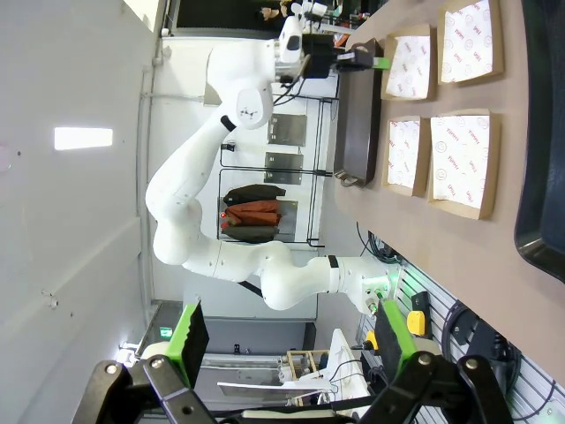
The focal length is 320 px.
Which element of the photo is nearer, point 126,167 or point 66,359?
point 66,359

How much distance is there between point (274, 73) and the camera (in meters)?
0.549

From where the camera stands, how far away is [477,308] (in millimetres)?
382

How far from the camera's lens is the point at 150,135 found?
4265 mm

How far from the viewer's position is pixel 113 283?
3.226m

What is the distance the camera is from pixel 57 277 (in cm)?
208.3

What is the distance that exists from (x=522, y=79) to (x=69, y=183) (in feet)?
9.501

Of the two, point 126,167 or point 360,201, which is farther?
point 126,167

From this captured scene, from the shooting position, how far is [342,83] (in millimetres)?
976

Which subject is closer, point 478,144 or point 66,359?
point 478,144

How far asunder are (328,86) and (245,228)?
7.686 ft

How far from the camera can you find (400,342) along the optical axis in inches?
3.97

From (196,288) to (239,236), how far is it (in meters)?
1.068

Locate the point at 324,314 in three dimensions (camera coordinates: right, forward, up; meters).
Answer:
(0.561, 4.271, -1.295)

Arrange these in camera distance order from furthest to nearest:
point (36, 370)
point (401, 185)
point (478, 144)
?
point (36, 370), point (401, 185), point (478, 144)

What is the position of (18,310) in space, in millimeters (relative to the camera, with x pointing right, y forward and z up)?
(-1734, 1505, -588)

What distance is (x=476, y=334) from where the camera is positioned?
20.51 inches

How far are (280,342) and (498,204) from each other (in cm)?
474.1

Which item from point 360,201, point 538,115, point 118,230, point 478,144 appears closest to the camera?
point 538,115

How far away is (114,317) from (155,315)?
1.496m

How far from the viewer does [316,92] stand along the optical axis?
169.74 inches

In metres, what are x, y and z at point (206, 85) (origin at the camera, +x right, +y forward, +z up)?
(-1.124, 4.257, 1.953)

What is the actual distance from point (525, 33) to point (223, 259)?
2.727 feet
